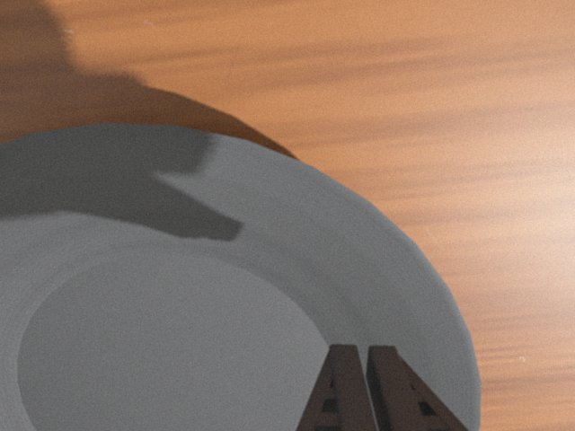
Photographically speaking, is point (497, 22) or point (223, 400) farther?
point (223, 400)

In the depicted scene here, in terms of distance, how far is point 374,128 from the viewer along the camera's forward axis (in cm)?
12.7

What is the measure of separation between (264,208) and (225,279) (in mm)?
33

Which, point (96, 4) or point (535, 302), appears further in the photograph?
point (535, 302)

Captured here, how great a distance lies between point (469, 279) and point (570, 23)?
0.080 metres

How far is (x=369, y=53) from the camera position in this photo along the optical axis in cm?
12.0

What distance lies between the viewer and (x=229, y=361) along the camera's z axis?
15.1 cm

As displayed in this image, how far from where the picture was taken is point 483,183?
13.3cm

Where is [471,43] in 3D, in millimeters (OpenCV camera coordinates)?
(50, -47, 119)

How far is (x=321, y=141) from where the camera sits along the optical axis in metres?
0.128

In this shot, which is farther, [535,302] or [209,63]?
[535,302]

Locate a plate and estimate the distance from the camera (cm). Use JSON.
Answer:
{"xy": [200, 285], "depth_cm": 14.1}

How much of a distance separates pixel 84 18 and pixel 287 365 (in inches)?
4.88

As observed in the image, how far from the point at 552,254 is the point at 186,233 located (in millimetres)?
117

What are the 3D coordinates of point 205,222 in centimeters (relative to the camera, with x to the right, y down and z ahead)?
(-2.4, 0.2, 12.7)

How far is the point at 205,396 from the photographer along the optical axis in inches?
6.17

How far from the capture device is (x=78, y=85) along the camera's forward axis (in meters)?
0.123

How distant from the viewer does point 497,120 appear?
0.126 meters
